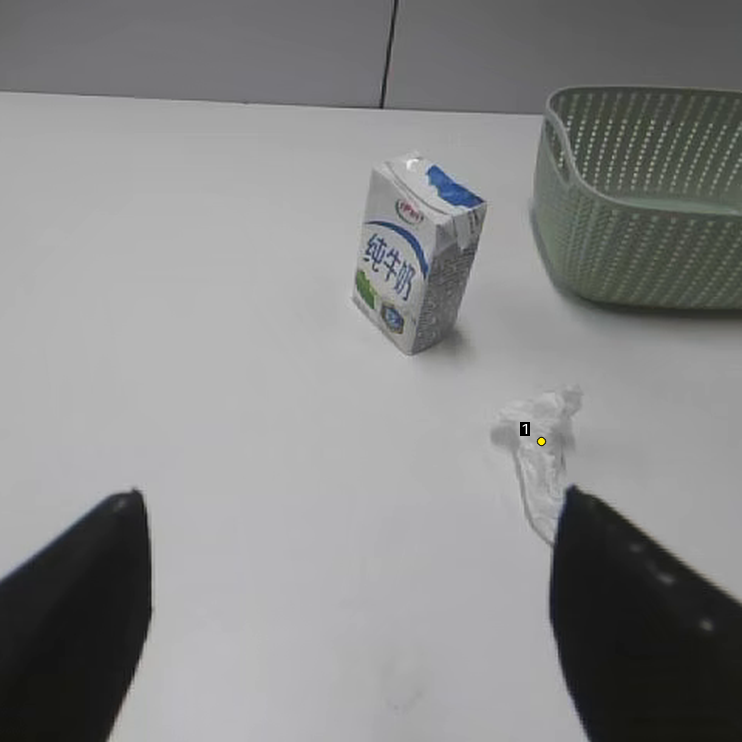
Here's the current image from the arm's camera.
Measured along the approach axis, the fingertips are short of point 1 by 294 millimeters.
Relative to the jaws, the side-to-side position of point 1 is 115 millimeters right.
